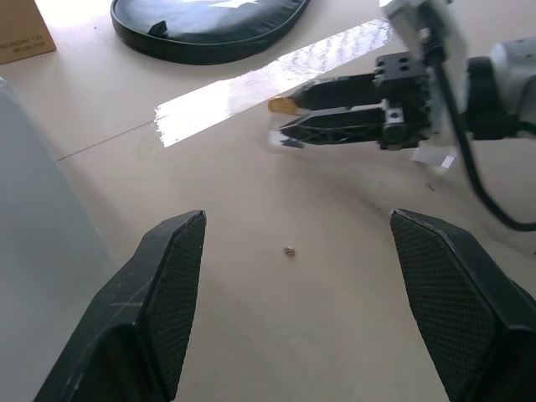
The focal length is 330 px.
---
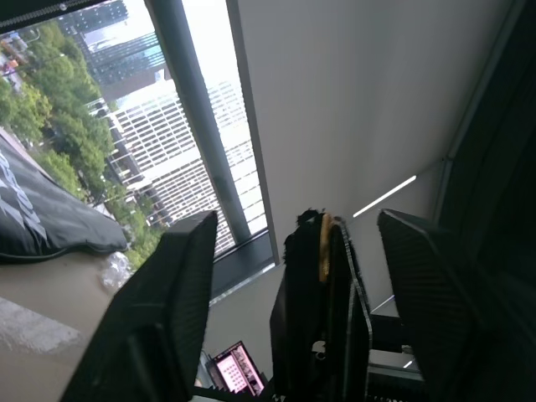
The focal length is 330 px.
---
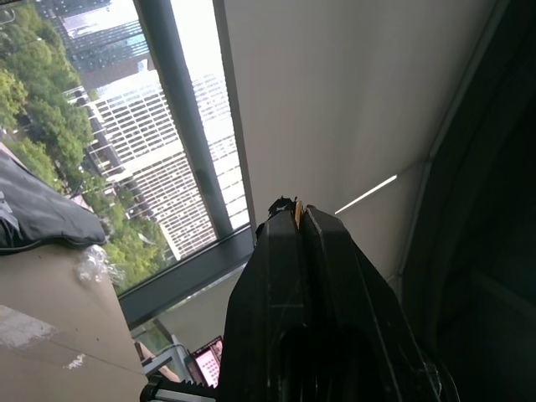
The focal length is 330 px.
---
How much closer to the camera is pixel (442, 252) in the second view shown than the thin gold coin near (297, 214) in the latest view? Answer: 27 mm
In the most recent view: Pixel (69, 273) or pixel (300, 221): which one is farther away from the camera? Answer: pixel (69, 273)
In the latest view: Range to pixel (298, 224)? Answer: ~91 mm
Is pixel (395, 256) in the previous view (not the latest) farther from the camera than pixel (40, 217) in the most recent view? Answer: nope
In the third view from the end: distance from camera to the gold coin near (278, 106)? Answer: ~307 mm
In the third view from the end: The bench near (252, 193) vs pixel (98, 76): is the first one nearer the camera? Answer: yep
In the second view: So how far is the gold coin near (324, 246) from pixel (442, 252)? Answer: ~42 mm
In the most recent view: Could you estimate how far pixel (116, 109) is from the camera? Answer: ~1257 mm
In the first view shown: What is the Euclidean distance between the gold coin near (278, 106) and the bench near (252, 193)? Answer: ~101 mm
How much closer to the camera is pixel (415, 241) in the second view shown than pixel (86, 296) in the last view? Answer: 544 mm
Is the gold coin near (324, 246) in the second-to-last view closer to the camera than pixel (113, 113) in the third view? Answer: yep
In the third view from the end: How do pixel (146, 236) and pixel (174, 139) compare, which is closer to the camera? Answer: pixel (146, 236)
